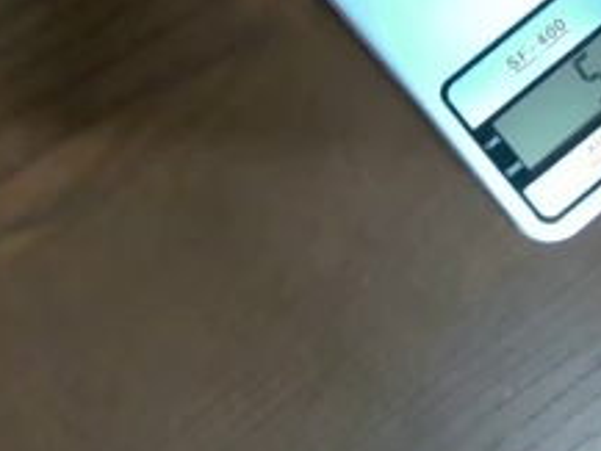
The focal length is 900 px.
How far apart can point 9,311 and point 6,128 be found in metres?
0.062

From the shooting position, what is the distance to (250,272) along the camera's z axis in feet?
0.998

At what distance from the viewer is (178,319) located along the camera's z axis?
30.6cm

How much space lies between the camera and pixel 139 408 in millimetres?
307

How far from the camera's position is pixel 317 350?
0.301 m

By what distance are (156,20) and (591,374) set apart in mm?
188

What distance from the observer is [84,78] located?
1.026ft

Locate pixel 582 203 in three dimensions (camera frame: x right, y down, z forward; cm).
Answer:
(9.0, -0.7, 28.0)

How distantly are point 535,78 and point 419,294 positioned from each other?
8.0cm

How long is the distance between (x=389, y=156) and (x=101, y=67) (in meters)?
0.103

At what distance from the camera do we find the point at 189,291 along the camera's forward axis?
30.6 centimetres

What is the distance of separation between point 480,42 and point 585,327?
9.9cm

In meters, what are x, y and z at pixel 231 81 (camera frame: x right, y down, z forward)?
(-0.023, -0.049, 0.307)

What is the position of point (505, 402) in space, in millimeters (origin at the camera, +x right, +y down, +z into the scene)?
(67, 57, 294)

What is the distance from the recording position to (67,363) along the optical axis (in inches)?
12.19

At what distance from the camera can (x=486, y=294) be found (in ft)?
0.970

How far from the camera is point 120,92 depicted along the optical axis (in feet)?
1.021

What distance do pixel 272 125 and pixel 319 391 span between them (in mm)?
89
